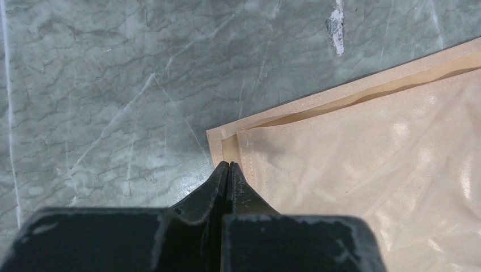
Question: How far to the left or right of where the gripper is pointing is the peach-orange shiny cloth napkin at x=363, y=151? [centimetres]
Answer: Right by 9.7 cm.

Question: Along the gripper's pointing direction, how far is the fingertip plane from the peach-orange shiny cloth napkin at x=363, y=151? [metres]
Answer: 0.026 m.

